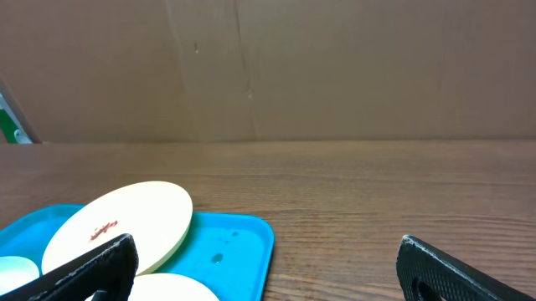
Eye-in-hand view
Query: Going sideways, which direction moves the gripper away from the tray at x=222, y=255: right or left?
Result: right
Query: Does the white plate at x=144, y=210 fall outside a 77cm radius around the gripper's fingertips? Answer yes or no.
Result: no
